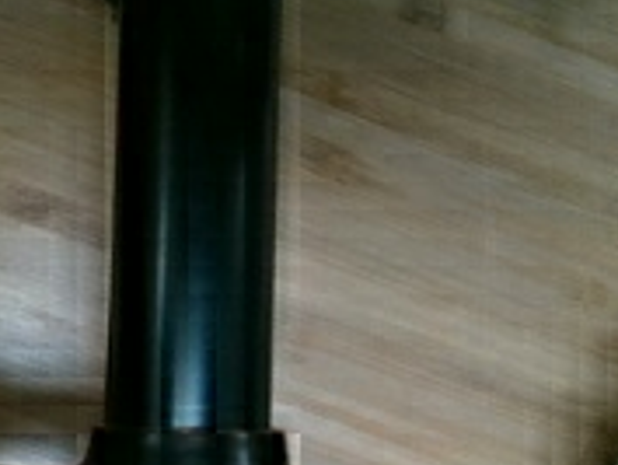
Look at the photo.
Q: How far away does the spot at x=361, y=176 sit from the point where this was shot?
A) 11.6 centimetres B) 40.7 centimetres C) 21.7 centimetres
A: C
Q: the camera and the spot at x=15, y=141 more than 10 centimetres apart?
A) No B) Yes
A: B
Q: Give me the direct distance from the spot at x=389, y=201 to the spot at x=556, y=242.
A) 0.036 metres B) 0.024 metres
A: A
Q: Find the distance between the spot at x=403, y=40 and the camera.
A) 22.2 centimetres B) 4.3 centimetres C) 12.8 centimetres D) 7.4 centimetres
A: A
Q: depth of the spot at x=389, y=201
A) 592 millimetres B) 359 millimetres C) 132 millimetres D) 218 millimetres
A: D
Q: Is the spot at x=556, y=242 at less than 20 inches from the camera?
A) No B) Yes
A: B
